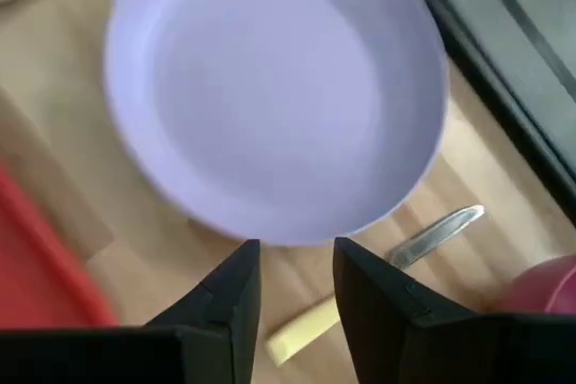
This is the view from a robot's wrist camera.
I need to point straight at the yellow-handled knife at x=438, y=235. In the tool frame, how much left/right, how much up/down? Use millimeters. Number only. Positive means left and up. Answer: -135, -79
